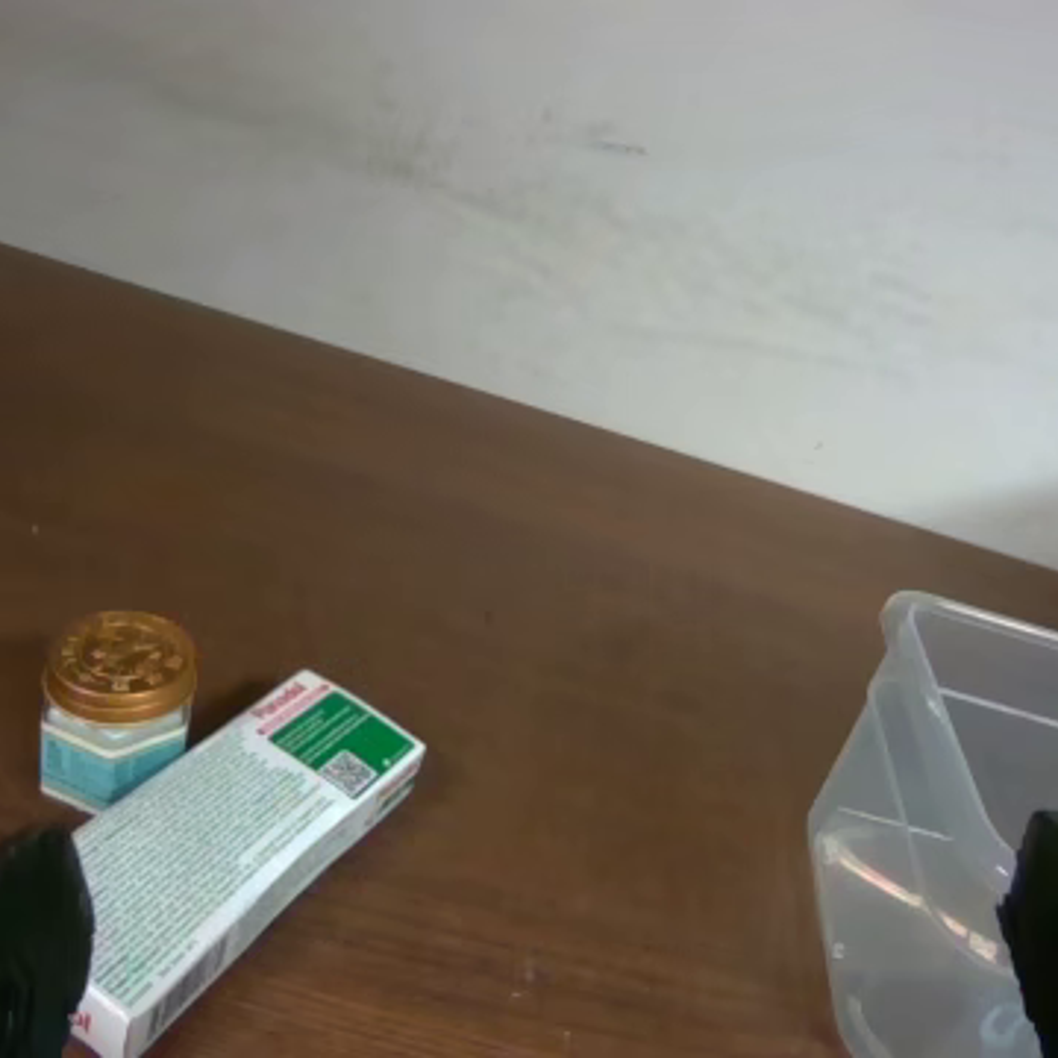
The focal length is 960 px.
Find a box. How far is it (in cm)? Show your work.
Position in the image: (207, 850)
Edges: (146, 786), (273, 916)
Span in the image = sqrt((273 - 146)^2 + (916 - 786)^2) = 182 px
Real span ≈ 5.0 cm
Depth = focal length * real span / span in the image = 960 * 5.0 / 182 = 26.4 cm
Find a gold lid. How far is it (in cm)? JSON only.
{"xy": [121, 662], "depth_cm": 26.6}
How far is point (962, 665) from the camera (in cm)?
33.5
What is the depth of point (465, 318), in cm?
61.9
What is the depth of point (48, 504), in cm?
40.2
